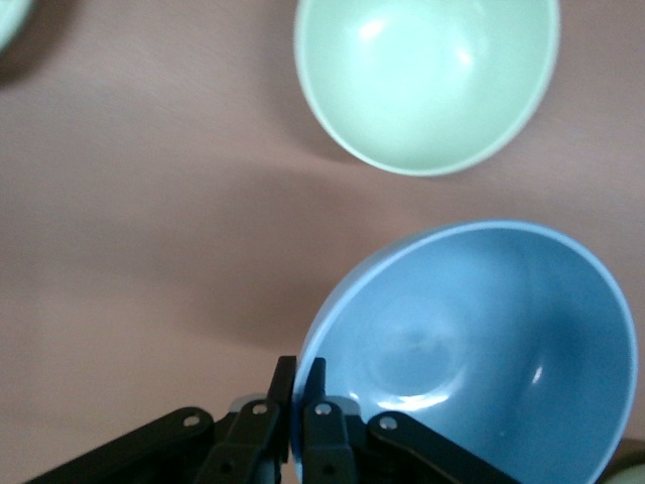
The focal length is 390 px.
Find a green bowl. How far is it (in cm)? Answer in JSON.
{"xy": [421, 86], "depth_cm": 24.9}
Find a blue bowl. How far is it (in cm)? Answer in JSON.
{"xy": [487, 330], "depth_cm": 19.1}
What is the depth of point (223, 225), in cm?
28.2
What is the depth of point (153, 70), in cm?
25.5
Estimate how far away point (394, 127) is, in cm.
24.7
